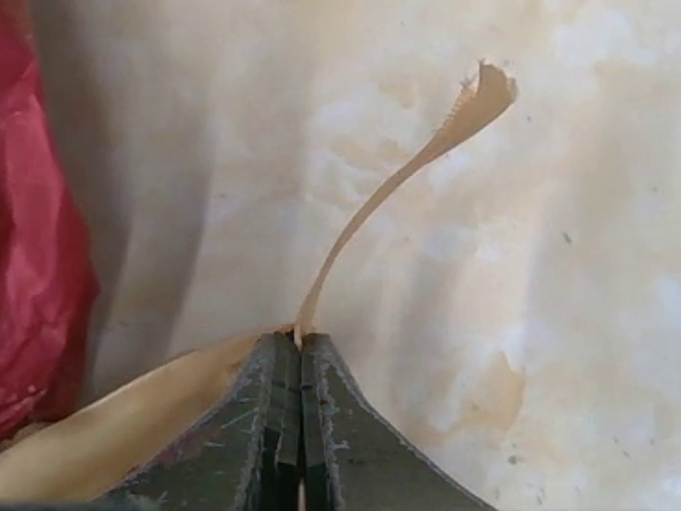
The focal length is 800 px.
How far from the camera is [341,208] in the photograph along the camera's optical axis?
0.235m

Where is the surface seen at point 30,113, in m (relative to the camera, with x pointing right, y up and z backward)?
(-0.065, 0.030, -0.165)

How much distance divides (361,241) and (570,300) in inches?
2.36

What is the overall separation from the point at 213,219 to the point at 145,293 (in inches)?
1.22

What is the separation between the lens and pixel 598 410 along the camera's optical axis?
21.1 cm

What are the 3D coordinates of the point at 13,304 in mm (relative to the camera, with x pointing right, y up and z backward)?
(-71, -11, -172)

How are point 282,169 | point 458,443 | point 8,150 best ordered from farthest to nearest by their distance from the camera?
1. point 282,169
2. point 458,443
3. point 8,150

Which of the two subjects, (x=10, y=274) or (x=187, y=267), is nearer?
(x=10, y=274)

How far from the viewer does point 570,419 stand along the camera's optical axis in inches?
8.33

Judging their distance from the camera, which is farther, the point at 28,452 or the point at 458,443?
the point at 458,443

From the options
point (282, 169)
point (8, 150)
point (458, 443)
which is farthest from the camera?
point (282, 169)

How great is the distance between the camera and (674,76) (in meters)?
0.221

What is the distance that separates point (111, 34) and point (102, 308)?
0.300 feet

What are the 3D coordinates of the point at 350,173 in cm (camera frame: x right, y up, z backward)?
(0.3, 2.4, -23.6)

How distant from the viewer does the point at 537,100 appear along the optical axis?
228 millimetres

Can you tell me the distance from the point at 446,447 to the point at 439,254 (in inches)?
2.07

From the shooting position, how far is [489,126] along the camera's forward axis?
23.0cm

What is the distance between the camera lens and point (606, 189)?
0.721 ft

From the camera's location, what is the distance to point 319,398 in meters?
0.108

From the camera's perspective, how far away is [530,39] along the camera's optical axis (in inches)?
9.13

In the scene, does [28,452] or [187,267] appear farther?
[187,267]

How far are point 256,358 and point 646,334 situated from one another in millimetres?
126

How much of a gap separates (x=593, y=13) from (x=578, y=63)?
0.016 m
